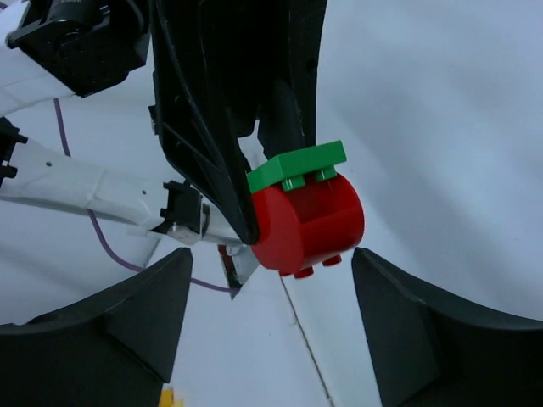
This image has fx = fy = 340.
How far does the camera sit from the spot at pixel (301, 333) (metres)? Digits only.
0.434
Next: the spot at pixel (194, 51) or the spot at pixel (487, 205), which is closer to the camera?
spot at pixel (194, 51)
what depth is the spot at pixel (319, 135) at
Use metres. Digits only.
0.502
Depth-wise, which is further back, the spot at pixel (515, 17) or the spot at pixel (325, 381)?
spot at pixel (325, 381)
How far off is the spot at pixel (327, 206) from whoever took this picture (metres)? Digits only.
0.133
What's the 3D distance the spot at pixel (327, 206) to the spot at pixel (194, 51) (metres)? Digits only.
0.086
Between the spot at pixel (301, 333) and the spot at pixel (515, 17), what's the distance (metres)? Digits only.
0.409
